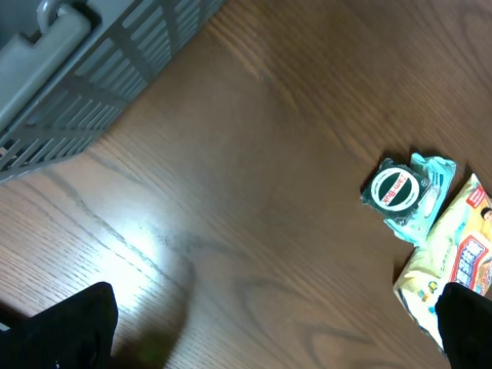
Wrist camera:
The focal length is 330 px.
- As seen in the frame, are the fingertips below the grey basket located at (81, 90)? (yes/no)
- Yes.
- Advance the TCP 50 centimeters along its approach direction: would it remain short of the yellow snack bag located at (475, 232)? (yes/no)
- No.
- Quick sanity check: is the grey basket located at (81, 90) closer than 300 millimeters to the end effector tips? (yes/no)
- Yes.
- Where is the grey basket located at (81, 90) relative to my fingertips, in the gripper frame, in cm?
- Move the gripper 11.8 centimeters left, 3.5 centimeters up and 13.7 centimeters forward.
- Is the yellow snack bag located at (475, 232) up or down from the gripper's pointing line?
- Shift down.
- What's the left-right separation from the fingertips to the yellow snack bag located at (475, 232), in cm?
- 26.5 centimeters right, roughly.
